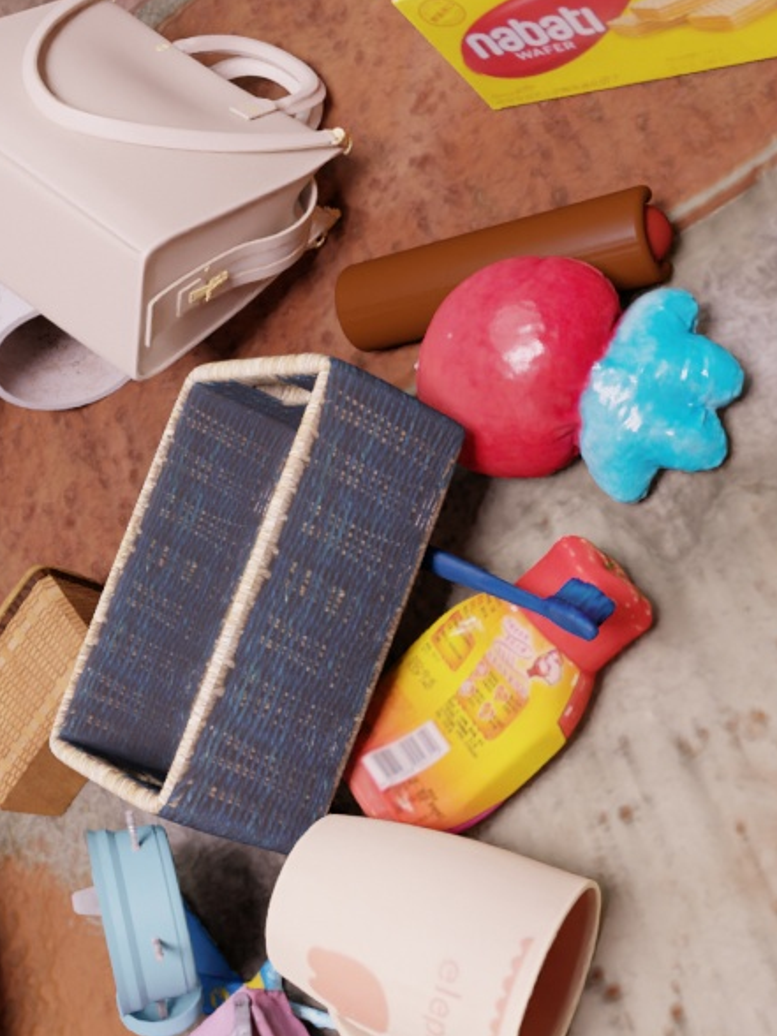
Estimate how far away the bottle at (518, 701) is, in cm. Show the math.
Endpoints: (366, 816), (620, 564)
Actual size ≈ 14.0 cm
Size in pixels = √((620 − 366)² + (816 − 564)²) = 358 px
Focal length ≈ 1620 px
Distance = focal length × actual size ÷ size in pixels = 1620 × 14.0 ÷ 358 = 63.4 cm
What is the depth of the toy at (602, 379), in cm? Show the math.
Endpoints: (417, 377), (745, 377)
Actual size ≈ 13.1 cm
Size in pixels = 745 − 417 = 328 px
Distance = focal length × actual size ÷ size in pixels = 1620 × 13.1 ÷ 328 = 64.7 cm
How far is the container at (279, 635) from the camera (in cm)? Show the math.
Endpoints: (345, 361), (168, 822)
Actual size ≈ 20.5 cm
Size in pixels = √((345 − 168)² + (822 − 361)²) = 494 px
Distance = focal length × actual size ÷ size in pixels = 1620 × 20.5 ÷ 494 = 67.2 cm
